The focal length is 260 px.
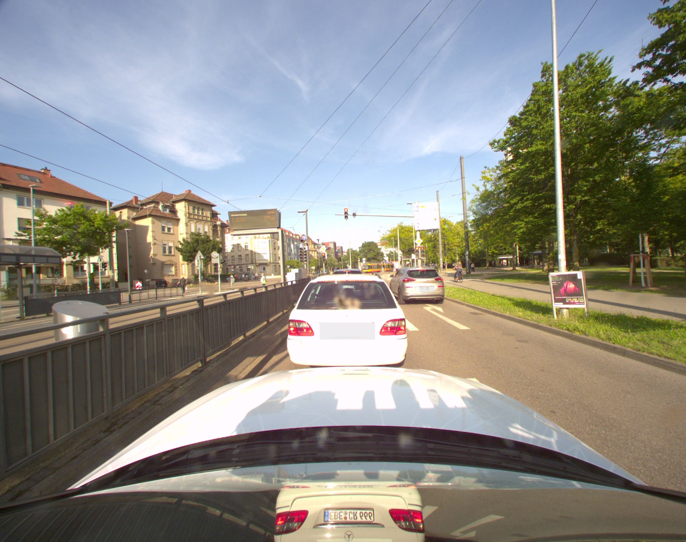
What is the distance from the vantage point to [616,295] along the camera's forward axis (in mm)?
9043

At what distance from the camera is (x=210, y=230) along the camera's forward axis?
5174cm

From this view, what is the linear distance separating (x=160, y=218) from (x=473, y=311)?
5322 centimetres

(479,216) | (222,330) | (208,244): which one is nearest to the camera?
(222,330)

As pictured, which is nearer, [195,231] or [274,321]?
[274,321]

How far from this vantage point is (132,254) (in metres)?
45.6

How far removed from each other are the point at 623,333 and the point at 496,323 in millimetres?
2432

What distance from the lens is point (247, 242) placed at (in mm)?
75076

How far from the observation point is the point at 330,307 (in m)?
3.47

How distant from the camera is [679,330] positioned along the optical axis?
4.65 metres

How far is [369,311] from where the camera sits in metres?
3.44

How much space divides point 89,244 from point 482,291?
39340 mm

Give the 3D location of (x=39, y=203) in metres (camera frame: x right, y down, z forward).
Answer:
(-41.02, -8.64, 34.18)

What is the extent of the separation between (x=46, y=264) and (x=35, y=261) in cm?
108

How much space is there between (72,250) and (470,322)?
40683mm

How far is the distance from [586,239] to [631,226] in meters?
4.23

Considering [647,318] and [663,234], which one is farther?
[663,234]

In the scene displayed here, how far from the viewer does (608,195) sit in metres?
13.2

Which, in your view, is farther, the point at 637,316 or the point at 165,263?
the point at 165,263

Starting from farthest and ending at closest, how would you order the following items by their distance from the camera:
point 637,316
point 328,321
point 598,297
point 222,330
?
1. point 598,297
2. point 637,316
3. point 222,330
4. point 328,321

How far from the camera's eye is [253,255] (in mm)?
74438

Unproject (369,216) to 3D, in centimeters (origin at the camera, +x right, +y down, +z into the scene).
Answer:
(166, -397, 1949)

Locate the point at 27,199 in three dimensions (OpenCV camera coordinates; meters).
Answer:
(-39.61, -8.54, 31.70)
